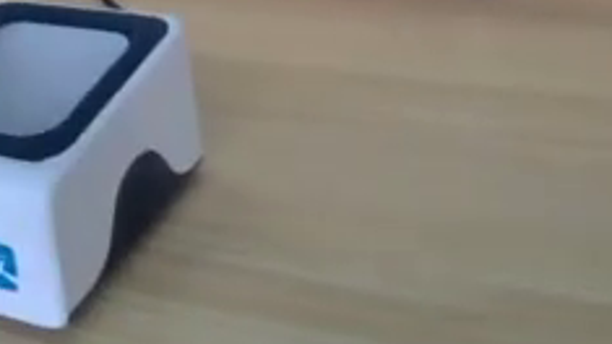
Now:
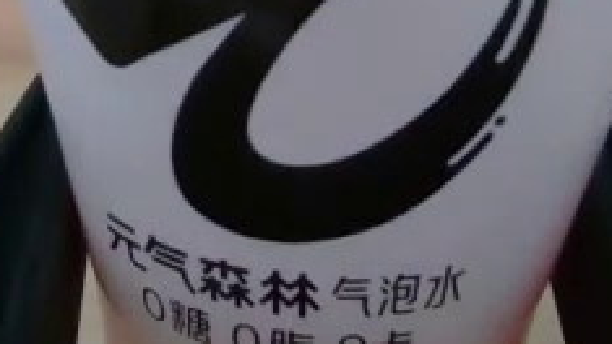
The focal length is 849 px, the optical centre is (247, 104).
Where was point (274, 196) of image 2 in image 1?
out of view
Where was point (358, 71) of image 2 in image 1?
out of view
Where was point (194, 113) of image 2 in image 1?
out of view
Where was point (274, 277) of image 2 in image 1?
out of view
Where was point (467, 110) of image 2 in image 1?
out of view
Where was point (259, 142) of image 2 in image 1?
out of view
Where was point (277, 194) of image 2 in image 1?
out of view
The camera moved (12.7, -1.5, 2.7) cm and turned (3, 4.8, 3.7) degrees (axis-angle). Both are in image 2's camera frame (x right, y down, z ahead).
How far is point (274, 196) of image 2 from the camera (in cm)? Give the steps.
In image 1: out of view, so can't triangulate
Estimated depth ≈ 7.8 cm
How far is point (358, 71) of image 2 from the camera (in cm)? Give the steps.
In image 1: out of view, so can't triangulate
Estimated depth ≈ 7.1 cm
